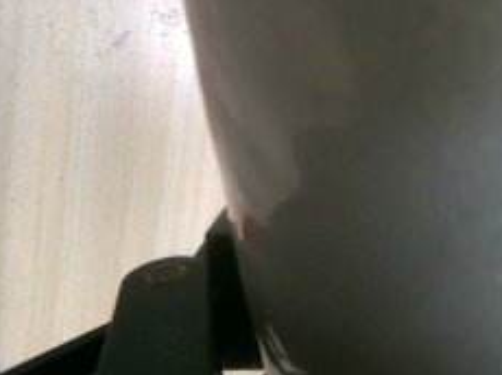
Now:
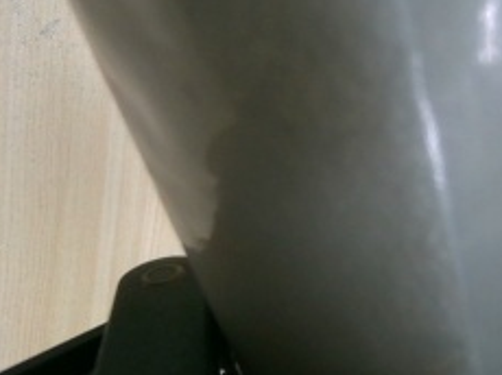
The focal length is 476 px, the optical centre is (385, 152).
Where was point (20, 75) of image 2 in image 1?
[93, 87]
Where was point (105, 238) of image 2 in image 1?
[162, 248]
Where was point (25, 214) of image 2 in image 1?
[92, 225]
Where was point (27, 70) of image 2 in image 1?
[99, 82]
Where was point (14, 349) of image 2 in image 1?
hidden
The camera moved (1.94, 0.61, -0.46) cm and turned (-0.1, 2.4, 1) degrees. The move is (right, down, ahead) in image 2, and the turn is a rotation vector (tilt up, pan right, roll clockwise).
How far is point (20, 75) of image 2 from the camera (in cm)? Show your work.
Same point in image 1: (93, 87)
Lens distortion: small
Corrected for the turn = (93, 87) rotated by (0.1, -2.4, -1) degrees = (64, 90)
Shift in x = 64 - 20 = 44 px
Pixels from centre = 64 - 385 = -321 px
Depth = (focal length * move right - pixels from centre * move ahead) / shift = (476 * 1.94 - (-321) * (-0.46)) / 44 = (923.44 - 147.66) / 44 = 775.78 / 44 = 17.6 cm
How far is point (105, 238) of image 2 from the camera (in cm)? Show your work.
Same point in image 1: (162, 248)
Lens distortion: small
Corrected for the turn = (162, 248) rotated by (0.1, -2.4, -1) degrees = (139, 253)
Shift in x = 139 - 105 = 34 px
Pixels from centre = 139 - 385 = -246 px
Depth = (focal length * move right - pixels from centre * move ahead) / shift = (476 * 1.94 - (-246) * (-0.46)) / 34 = (923.44 - 113.16) / 34 = 810.28 / 34 = 23.8 cm
